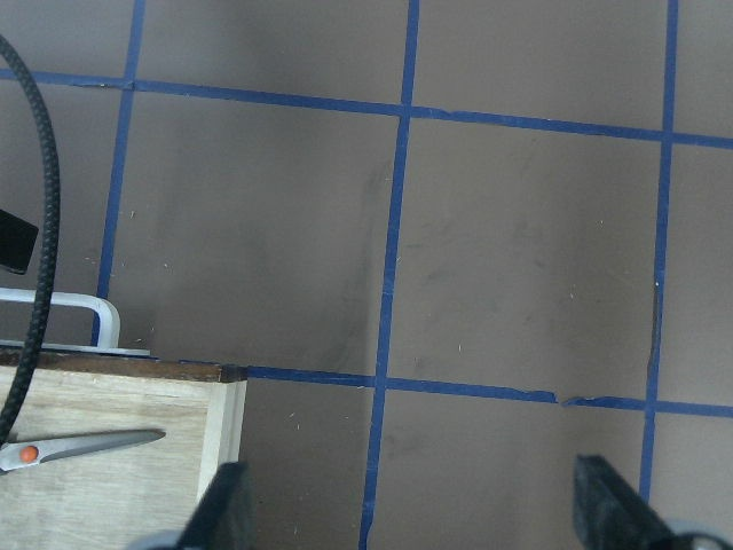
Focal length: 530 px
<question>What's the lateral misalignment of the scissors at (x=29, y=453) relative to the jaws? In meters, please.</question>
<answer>left 0.225 m</answer>
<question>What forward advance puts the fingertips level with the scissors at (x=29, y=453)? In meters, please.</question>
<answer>around 0.160 m</answer>
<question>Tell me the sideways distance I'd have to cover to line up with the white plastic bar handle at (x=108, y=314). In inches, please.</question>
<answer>left 6.6 in</answer>
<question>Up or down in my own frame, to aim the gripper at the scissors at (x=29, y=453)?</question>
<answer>down</answer>
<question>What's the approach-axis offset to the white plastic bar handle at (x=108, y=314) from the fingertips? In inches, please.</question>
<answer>around 6.1 in</answer>
